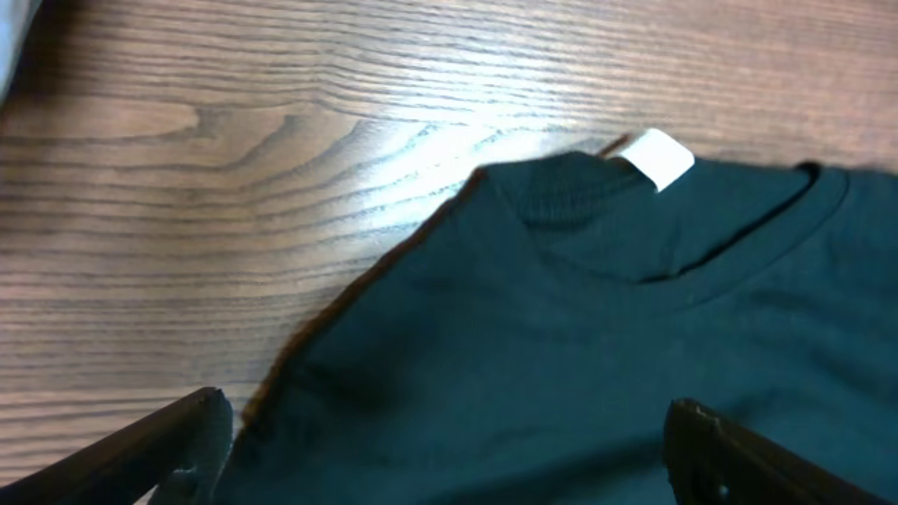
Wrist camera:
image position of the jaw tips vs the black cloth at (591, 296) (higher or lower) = lower
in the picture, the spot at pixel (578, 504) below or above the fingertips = below
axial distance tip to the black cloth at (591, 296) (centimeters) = 12.9
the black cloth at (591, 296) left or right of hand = right
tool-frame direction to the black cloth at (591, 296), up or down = down
